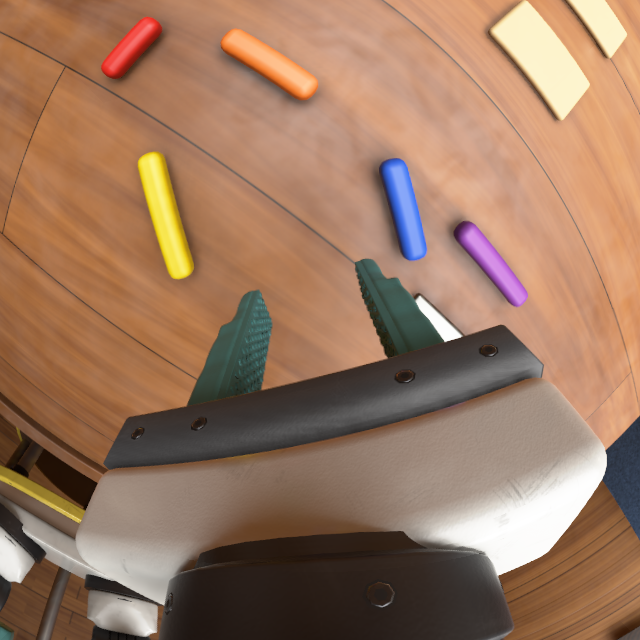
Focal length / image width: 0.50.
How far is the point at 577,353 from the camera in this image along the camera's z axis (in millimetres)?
274

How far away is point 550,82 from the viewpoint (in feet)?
0.486

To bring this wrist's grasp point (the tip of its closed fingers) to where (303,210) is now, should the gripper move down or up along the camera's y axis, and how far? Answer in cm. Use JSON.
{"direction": "up", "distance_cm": 5.7}

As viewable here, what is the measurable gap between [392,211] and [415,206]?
1.5 centimetres

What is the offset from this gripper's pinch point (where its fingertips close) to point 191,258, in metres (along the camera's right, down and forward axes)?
(-0.084, -0.027, 0.021)

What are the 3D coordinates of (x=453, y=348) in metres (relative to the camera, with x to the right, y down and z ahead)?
(0.032, 0.007, 0.071)

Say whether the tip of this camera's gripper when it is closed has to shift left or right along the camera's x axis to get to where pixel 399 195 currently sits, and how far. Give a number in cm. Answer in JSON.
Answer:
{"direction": "right", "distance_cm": 5.4}

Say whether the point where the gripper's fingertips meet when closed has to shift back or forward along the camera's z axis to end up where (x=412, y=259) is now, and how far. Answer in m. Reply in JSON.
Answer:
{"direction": "forward", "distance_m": 0.020}

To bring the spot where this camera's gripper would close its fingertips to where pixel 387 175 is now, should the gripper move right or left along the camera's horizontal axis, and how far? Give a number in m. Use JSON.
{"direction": "right", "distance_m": 0.046}

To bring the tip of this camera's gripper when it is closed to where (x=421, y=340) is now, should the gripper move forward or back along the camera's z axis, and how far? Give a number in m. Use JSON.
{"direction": "back", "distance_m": 0.090}

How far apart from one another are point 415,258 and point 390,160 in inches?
2.60

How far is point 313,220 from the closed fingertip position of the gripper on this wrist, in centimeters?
5.5

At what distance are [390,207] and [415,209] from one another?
0.053 feet

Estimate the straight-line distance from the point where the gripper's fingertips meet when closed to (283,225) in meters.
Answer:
0.056

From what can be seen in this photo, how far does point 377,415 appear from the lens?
0.199 ft

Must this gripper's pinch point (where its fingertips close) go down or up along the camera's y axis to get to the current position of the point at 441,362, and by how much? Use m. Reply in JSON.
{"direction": "down", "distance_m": 0.025}

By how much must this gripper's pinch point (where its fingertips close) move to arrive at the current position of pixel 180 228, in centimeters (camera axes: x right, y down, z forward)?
(-8.7, -4.5, 0.7)

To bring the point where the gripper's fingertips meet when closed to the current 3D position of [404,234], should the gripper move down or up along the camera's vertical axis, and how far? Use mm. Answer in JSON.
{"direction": "up", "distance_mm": 39}

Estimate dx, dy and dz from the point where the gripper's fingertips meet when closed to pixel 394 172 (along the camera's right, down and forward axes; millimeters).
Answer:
(50, -74, -9)

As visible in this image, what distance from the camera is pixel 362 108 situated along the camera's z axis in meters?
0.172
